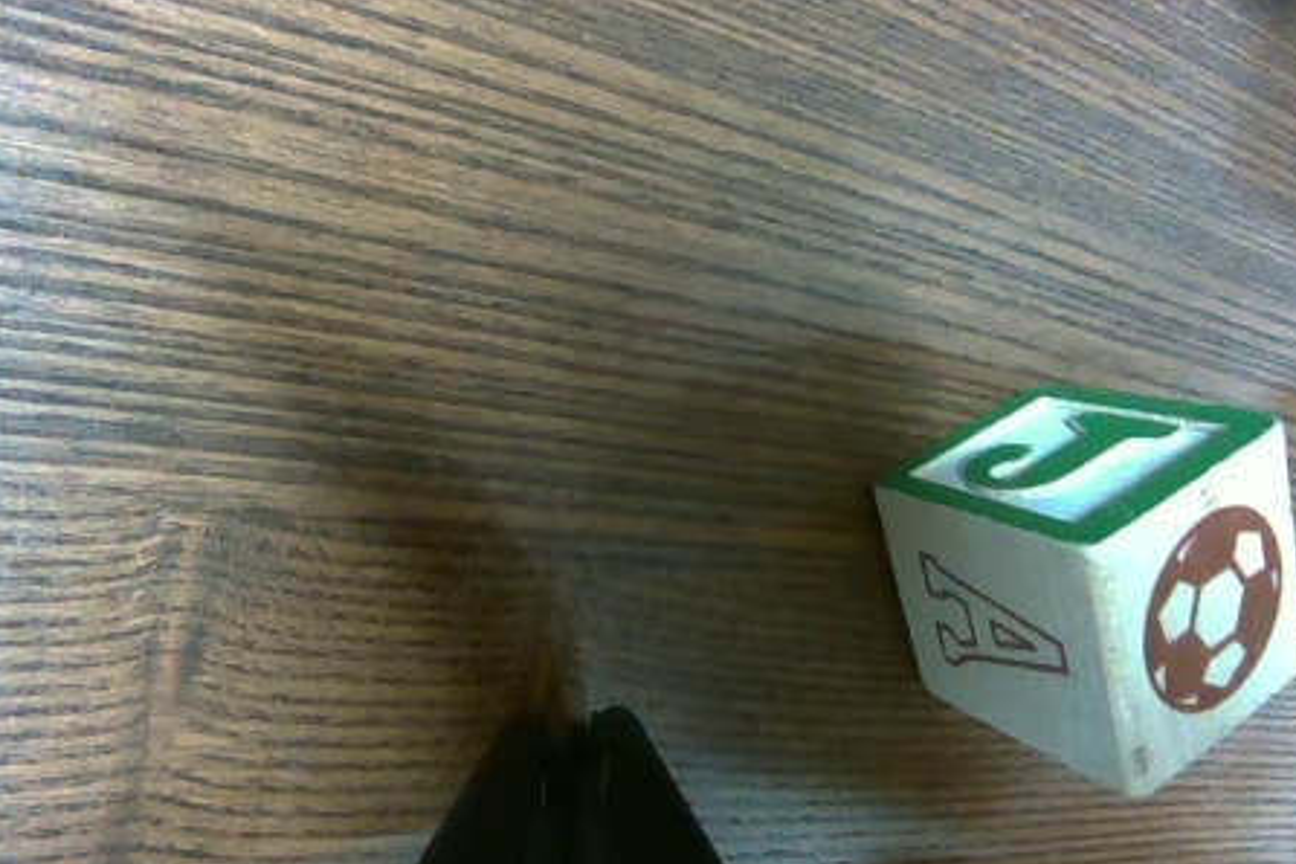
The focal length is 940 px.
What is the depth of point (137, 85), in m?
0.074
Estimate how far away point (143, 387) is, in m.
0.078
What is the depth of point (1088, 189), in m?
0.118
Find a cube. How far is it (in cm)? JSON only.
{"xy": [1091, 523], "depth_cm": 8.8}
